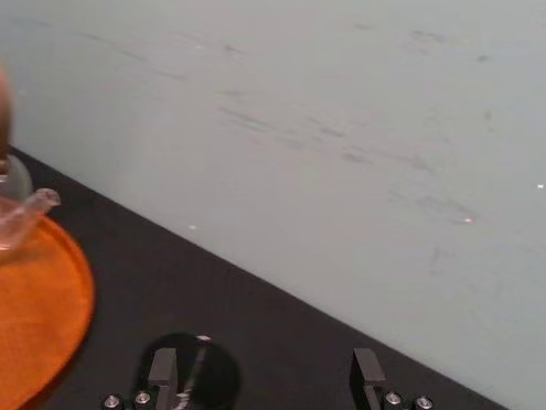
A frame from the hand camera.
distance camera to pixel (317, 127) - 446 millimetres.
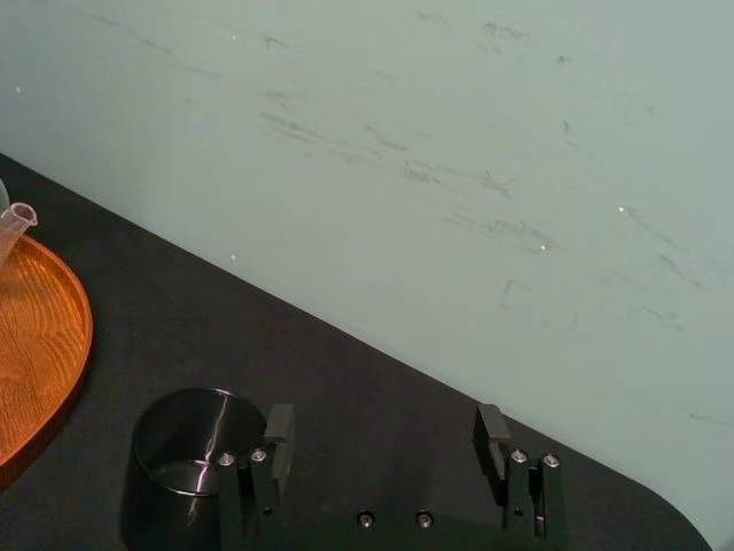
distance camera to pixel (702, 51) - 302 millimetres.
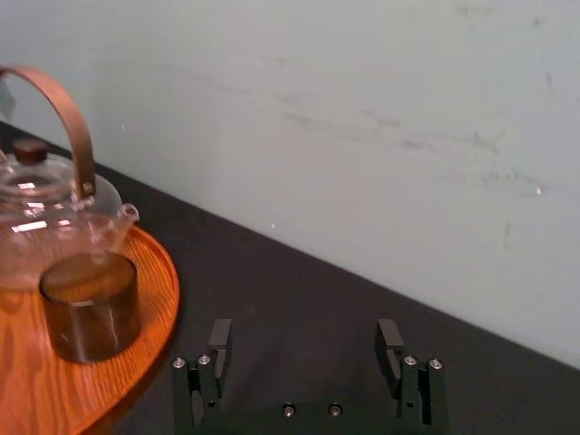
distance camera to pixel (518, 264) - 359 millimetres.
